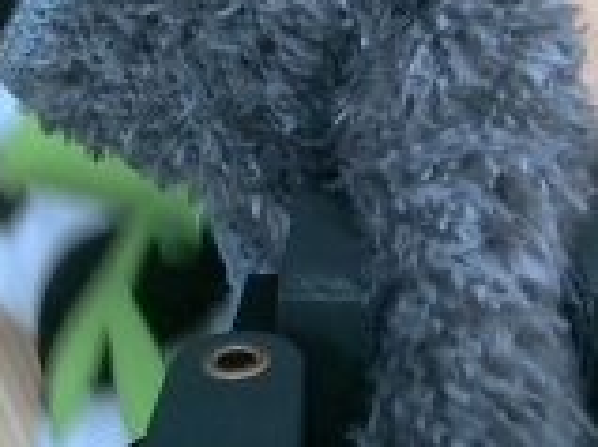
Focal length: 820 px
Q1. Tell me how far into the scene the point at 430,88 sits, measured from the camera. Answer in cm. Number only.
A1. 8.8

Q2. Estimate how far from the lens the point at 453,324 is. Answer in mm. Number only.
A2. 76

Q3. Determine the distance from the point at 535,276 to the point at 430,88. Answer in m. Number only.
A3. 0.024

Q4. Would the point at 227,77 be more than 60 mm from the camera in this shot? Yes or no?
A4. Yes

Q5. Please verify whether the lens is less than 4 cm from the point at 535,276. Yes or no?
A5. No

